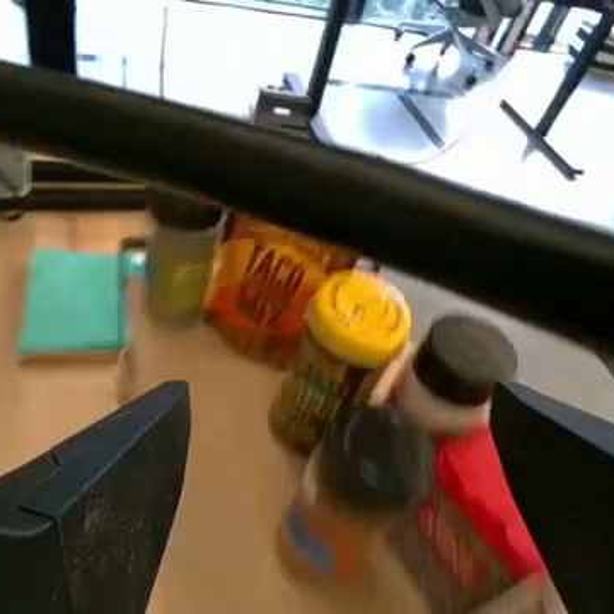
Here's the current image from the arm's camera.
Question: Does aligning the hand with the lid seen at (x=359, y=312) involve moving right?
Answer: yes

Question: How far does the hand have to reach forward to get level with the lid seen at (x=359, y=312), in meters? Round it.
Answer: roughly 0.15 meters

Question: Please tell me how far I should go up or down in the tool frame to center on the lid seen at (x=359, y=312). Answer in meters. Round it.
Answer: 0.04 meters down

